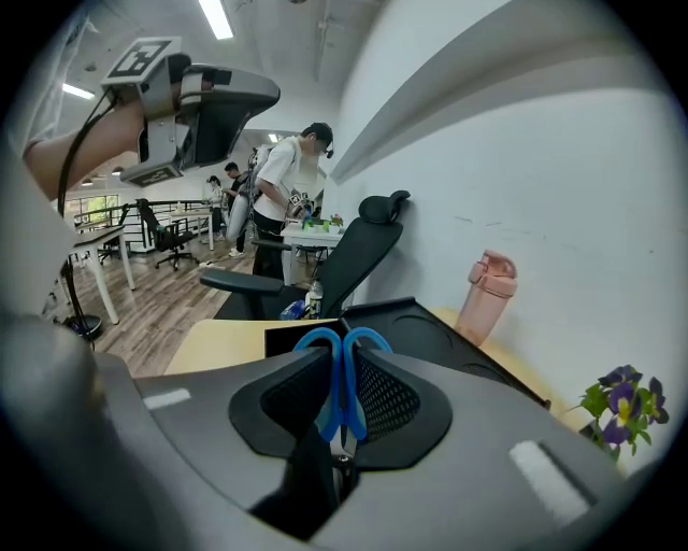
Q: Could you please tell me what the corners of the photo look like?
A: The corners are black, because the wide, fisheye-like view forms a rounded image.
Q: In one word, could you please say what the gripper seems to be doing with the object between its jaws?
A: Holding
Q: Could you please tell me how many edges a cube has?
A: A cube has twelve edges.
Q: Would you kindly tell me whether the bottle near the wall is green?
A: No, the bottle near the wall is pink.
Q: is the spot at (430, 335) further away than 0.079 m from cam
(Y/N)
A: Y
